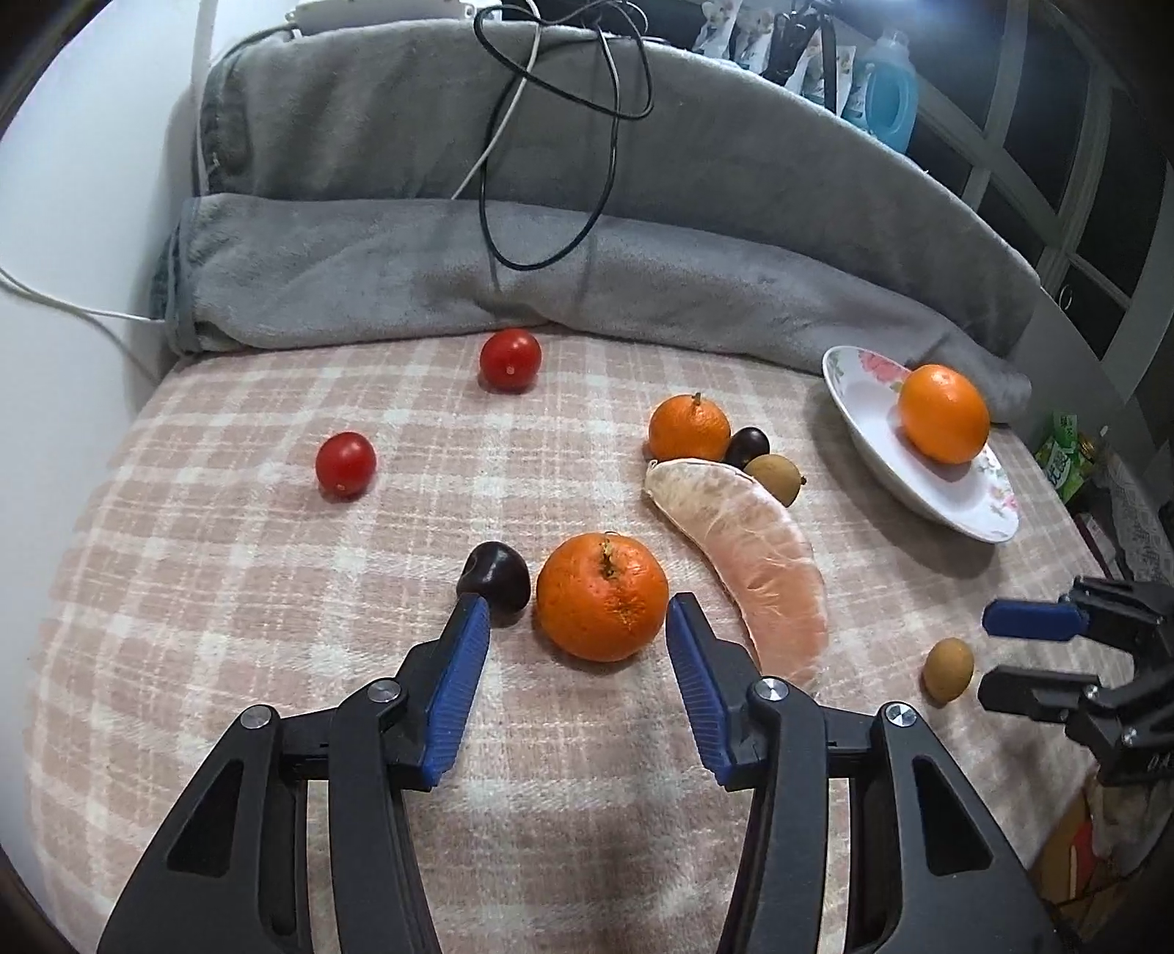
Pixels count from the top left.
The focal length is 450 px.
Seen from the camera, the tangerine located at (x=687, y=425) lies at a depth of 0.187 meters.
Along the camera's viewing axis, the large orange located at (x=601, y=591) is 0.126 meters out.
